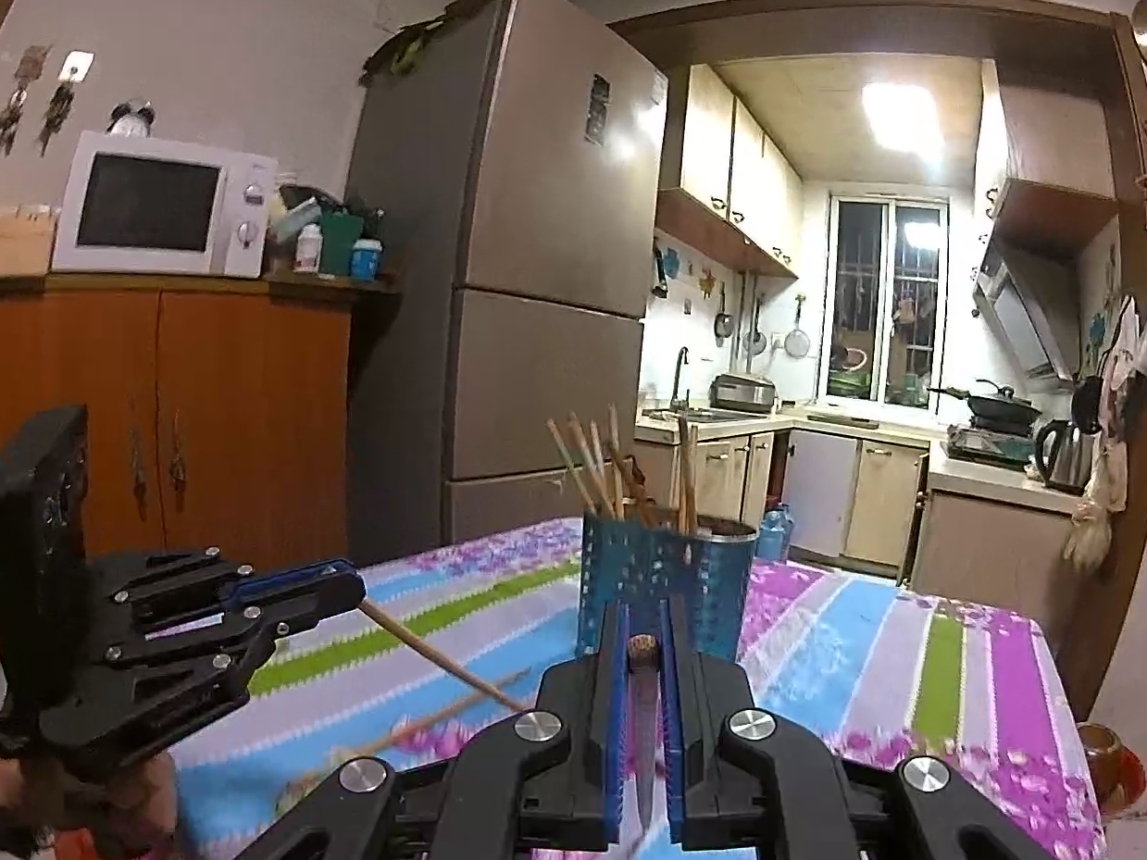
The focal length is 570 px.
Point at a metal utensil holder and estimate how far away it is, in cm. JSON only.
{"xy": [629, 562], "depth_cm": 45.4}
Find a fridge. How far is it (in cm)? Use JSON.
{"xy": [504, 161], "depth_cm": 92.8}
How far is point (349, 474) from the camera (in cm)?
120.6
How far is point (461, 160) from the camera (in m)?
0.930
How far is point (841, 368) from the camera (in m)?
3.436
